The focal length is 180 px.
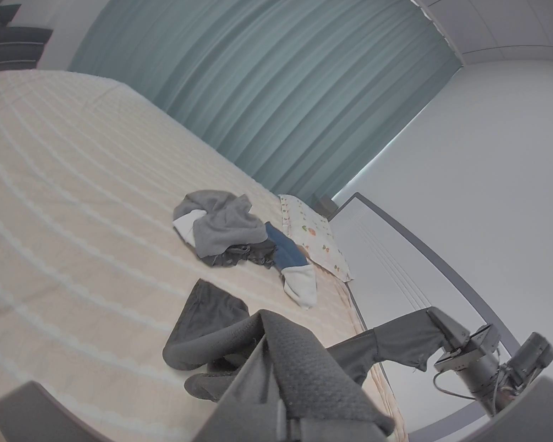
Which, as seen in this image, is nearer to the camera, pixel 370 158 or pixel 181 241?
pixel 181 241

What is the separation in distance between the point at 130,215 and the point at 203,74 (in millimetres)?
1531

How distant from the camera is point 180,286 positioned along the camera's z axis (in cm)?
32.2

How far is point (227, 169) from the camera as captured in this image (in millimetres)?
1092

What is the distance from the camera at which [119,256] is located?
0.270 m

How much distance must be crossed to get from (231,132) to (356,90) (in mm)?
1125

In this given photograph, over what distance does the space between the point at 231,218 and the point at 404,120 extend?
1.902m

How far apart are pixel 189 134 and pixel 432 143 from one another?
1.669 m

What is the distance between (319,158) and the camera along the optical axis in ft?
5.247

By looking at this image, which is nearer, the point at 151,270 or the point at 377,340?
the point at 377,340

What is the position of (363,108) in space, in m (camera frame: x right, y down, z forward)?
(0.745, -1.011, 1.389)

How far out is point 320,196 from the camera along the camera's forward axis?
5.794 ft

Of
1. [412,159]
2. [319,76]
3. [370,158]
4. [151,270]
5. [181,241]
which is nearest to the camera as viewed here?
[151,270]

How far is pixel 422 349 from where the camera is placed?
16.6 cm

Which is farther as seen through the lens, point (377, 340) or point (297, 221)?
point (297, 221)

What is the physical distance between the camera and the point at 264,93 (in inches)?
52.95

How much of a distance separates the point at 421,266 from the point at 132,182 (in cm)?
105.7

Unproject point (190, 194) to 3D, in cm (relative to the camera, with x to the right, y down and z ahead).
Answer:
(-25.6, -8.2, 52.2)

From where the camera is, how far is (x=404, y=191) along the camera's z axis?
0.986 m

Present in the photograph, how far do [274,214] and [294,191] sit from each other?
763 millimetres

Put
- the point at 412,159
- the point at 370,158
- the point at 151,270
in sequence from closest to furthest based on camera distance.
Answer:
the point at 151,270 < the point at 412,159 < the point at 370,158

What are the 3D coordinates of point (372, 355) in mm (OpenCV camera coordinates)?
(130, 183, 193)

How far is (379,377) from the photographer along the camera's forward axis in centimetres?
45.0
